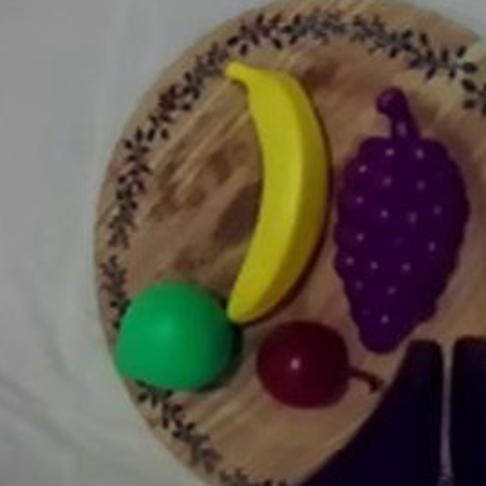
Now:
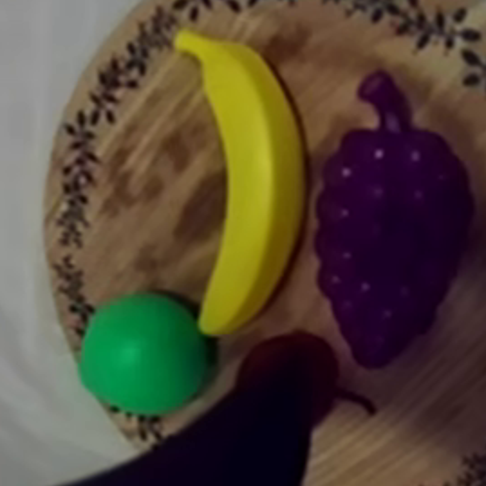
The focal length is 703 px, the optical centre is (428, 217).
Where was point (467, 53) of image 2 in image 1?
[466, 82]
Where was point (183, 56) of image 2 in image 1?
[232, 84]
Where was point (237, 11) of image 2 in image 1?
[280, 48]
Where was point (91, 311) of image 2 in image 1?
[129, 305]
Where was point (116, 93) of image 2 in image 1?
[172, 114]
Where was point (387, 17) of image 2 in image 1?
[402, 53]
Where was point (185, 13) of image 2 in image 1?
[236, 49]
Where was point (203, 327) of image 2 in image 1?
[231, 314]
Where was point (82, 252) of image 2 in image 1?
[127, 252]
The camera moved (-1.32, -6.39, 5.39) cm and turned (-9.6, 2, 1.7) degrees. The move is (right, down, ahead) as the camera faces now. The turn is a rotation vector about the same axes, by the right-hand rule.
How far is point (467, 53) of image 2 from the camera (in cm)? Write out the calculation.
In image 1: (466, 82)
Lens distortion: small
With the camera's turn undone = (466, 82) rotated by (9.6, -2, -1.7) degrees = (437, -46)
Disparity in y = -46 - 53 = -99 px
Pixels from centre = -46 - 217 = -263 px
Depth = (focal length * move down - pixels from centre * move ahead) / disparity = (703 * (-6.39) - (-263) * 5.39) / (-99) = (-4492.17 - (-1417.57)) / (-99) = -3074.6 / (-99) = 31.1 cm
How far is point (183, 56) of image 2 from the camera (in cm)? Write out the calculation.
In image 1: (232, 84)
Lens distortion: too large to triangulate
Estimated depth: about 34.8 cm
